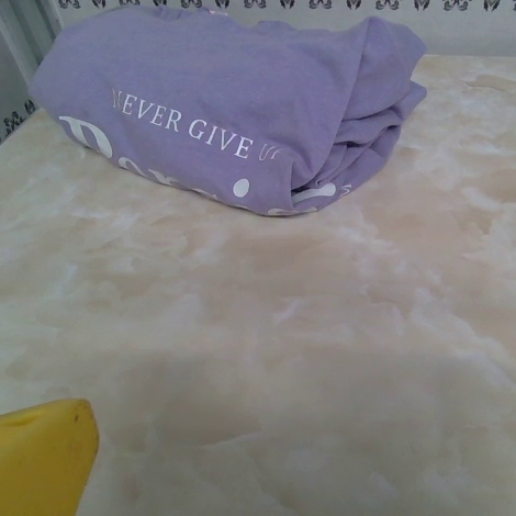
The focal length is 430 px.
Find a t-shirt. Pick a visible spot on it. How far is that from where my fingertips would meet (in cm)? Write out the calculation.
Where the fingertips would meet: pixel (310, 424), depth ≈ 9.4 cm
T-shirt: pixel (237, 103), depth ≈ 23.0 cm
Forward = object depth − fingertip depth = 23.0 − 9.4 = 13.6 cm
Right of the fingertips ≈ -3.8 cm
Down from the fingertips ≈ -12.2 cm
Distance = √(forward² + right² + down²) = √(13.6² + (-3.8)² + (-12.2)²) = 18.7 cm
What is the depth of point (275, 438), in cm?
16.0
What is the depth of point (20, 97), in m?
0.413
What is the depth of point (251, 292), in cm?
20.8
